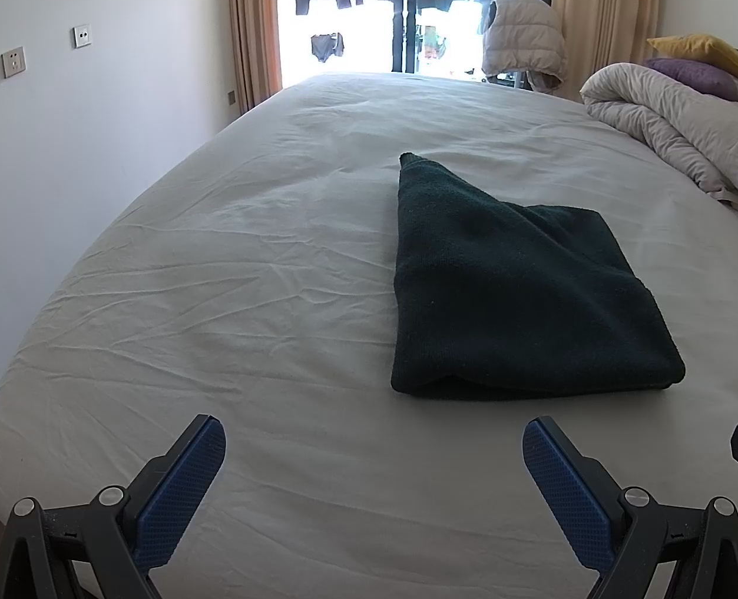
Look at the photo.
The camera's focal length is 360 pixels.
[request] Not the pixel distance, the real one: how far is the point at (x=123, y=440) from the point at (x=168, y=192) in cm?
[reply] ~38 centimeters
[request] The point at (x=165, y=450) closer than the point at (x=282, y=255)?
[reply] Yep
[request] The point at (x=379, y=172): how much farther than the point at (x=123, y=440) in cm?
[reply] ~29 centimeters
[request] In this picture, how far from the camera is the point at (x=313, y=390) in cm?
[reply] ~24 centimeters
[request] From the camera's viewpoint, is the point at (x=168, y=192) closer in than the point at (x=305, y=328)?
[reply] Nope
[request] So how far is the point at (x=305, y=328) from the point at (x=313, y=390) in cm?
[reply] ~6 centimeters
